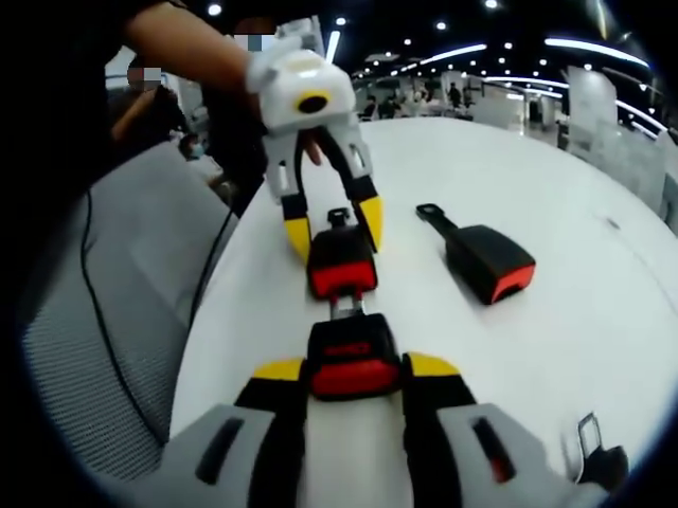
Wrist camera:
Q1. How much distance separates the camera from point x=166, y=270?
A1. 190 mm

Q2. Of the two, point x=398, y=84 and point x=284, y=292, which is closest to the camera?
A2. Point x=284, y=292

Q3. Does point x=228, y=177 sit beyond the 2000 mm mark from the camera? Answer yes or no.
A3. No

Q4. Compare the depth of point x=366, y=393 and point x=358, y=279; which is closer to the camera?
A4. Point x=366, y=393

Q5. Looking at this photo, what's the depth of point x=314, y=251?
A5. 172 mm

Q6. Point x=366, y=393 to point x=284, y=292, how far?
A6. 113 mm

